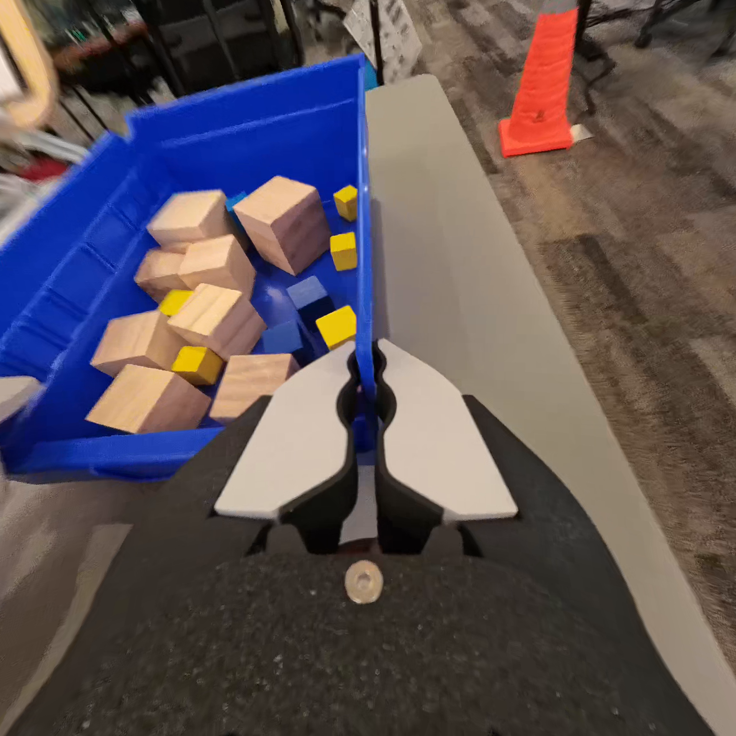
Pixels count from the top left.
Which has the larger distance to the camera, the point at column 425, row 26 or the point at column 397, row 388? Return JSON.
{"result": "point at column 425, row 26"}
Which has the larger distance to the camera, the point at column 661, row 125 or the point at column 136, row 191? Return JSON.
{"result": "point at column 661, row 125"}
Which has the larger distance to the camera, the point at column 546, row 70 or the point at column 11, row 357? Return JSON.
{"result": "point at column 546, row 70"}
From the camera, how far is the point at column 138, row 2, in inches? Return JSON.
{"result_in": 43.7}
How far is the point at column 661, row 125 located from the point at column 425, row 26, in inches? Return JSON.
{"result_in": 98.5}
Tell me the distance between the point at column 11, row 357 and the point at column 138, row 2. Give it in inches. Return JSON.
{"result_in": 68.1}
